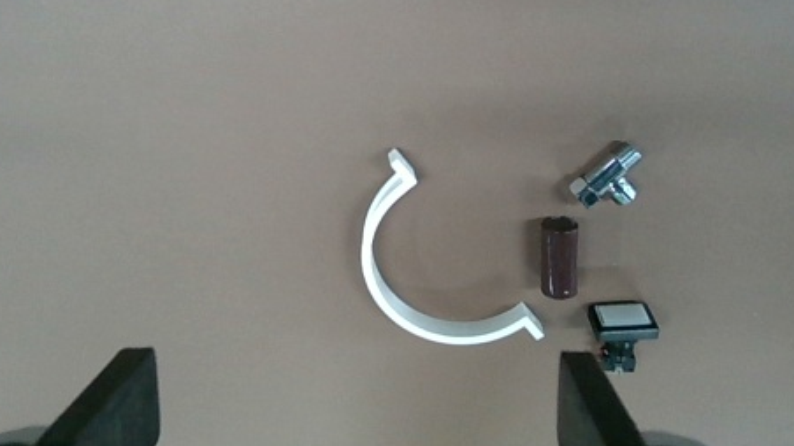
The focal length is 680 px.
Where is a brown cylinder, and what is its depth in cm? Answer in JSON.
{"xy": [557, 230], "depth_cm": 53.3}
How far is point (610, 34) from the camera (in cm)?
51.2
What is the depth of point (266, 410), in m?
0.610
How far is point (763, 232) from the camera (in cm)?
56.0
